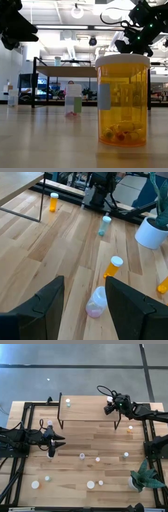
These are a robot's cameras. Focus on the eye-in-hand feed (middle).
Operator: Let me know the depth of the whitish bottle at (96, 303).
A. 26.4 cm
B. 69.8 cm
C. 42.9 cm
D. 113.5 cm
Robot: A. 26.4 cm
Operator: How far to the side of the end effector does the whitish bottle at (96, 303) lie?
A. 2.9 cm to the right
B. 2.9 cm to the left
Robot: A. 2.9 cm to the right
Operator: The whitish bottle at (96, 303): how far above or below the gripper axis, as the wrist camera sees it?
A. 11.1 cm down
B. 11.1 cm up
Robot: A. 11.1 cm down
